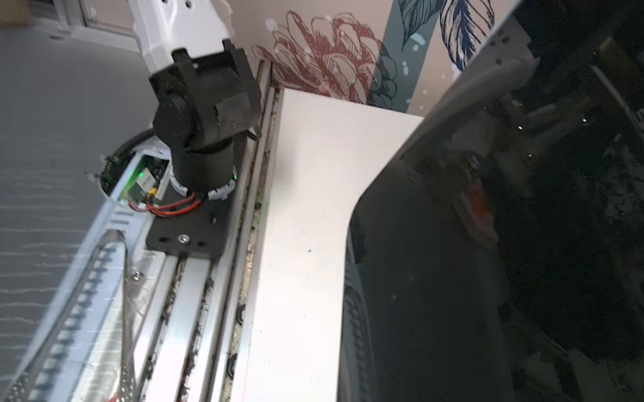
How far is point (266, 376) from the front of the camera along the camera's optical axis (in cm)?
31.7

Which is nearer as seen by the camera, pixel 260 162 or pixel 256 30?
pixel 260 162

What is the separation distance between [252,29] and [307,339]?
1.673ft

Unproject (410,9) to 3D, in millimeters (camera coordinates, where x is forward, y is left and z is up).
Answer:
(620, -151, 298)

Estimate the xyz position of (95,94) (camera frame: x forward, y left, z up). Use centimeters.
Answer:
(52.7, 28.7, 12.6)

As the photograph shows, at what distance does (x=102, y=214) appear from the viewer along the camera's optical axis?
402 millimetres

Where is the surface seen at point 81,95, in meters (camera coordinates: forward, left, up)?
(0.520, 0.300, 0.122)

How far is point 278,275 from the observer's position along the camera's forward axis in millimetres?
389

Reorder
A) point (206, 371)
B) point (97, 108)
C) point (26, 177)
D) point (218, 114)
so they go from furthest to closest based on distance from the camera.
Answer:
point (97, 108) > point (26, 177) > point (218, 114) > point (206, 371)

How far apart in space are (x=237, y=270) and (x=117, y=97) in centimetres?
29.7

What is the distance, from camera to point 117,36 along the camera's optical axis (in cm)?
63.3

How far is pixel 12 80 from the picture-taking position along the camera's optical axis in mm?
518

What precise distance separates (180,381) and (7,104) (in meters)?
0.388

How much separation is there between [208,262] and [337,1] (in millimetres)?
453

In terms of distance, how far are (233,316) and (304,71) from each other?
469mm

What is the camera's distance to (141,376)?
307mm

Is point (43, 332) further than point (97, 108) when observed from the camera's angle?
No

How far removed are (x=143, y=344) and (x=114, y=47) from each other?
0.461 m

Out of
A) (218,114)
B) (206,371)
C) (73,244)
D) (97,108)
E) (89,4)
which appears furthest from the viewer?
(89,4)

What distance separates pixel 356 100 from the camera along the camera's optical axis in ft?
2.389

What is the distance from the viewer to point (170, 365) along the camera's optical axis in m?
0.315

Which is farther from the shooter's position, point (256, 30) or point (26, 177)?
point (256, 30)

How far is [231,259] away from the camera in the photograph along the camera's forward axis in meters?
0.394
